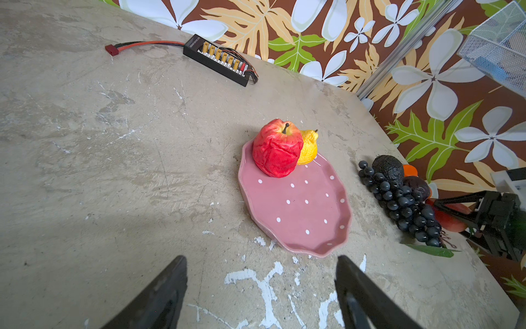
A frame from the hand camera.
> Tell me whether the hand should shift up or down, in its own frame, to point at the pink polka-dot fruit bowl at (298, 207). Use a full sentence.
In the gripper's own frame, the vertical direction toward the pink polka-dot fruit bowl at (298, 207) is down.
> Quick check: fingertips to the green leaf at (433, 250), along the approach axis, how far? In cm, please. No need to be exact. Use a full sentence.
The axial distance from the jaws to the green leaf at (433, 250) is 16 centimetres.
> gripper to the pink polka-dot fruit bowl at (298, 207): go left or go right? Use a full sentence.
To grasp the pink polka-dot fruit bowl at (298, 207), the jaws have to slide right.
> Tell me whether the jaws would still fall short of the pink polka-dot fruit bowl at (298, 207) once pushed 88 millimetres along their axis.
yep
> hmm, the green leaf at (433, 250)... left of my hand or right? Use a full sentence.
From the hand's current position, the green leaf at (433, 250) is to the right.
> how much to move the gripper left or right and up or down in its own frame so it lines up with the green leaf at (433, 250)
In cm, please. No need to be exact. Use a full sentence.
The sideways and vertical offset from the gripper's axis to the green leaf at (433, 250) is 31 centimetres to the right and 19 centimetres down.
